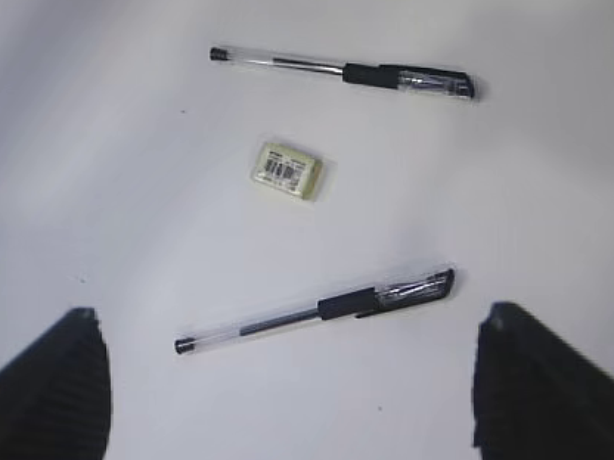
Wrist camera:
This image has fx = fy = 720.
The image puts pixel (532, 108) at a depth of 0.344 m.
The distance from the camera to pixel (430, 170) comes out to 0.357 m.
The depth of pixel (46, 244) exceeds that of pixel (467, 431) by 0.102 m.
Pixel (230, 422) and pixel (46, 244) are 0.160 m apart.
